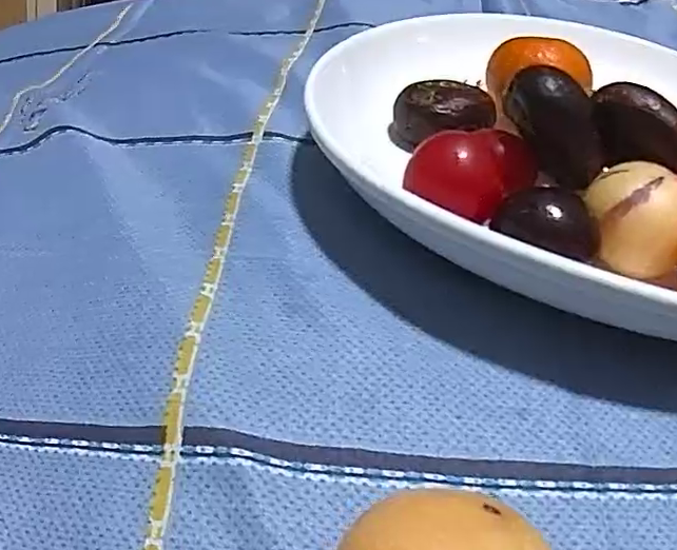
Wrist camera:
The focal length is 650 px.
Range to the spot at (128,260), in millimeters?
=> Around 217 millimeters.
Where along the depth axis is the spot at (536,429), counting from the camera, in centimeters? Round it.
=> Around 16 centimeters.
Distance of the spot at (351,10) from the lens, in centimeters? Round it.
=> Around 44 centimeters.
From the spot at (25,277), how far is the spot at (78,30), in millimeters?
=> Around 333 millimeters.
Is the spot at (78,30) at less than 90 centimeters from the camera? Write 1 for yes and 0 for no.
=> 1
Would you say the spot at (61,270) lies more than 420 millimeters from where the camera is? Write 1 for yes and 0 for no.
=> 0
